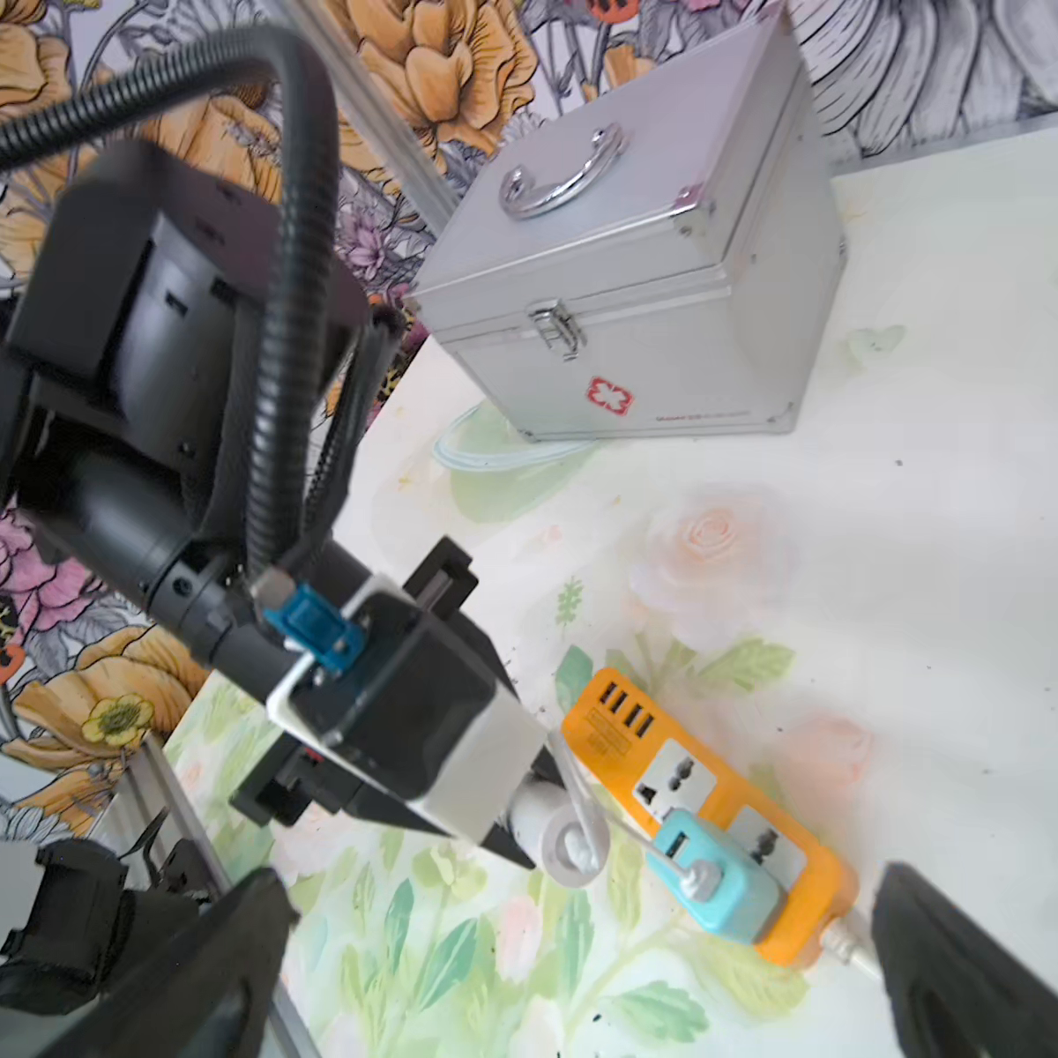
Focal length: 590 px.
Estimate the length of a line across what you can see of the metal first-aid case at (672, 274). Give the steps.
True size ≈ 28.6 cm
Edge pixels: (476, 379), (830, 190)
Apparent size = sqrt((830 - 476)^2 + (379 - 190)^2) = 401 px
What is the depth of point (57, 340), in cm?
16.9
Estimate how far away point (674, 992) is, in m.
0.28
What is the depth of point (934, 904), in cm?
8.2
